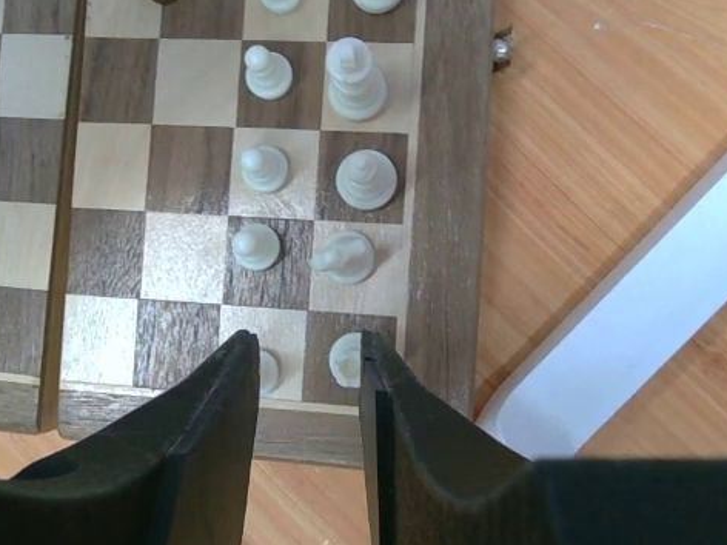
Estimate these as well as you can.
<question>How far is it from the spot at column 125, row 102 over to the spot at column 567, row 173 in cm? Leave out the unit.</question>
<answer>16</answer>
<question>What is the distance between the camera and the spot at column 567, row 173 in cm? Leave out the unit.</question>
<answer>24</answer>
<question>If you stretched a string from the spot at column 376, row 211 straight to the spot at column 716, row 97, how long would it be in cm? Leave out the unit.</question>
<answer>13</answer>
